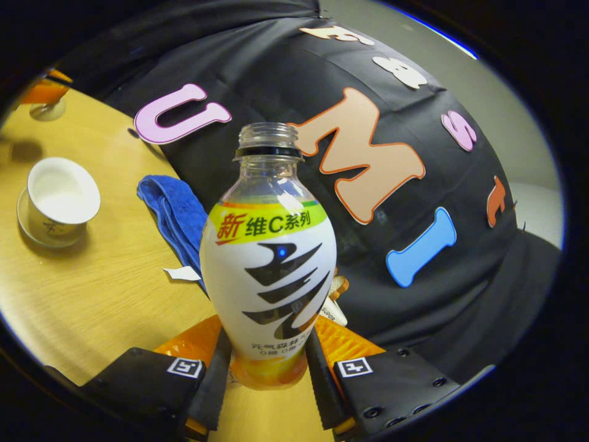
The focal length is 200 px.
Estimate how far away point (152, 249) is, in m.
0.27
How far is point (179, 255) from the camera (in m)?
0.30
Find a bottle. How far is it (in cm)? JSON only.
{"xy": [269, 240], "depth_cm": 6.1}
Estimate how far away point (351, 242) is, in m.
0.51
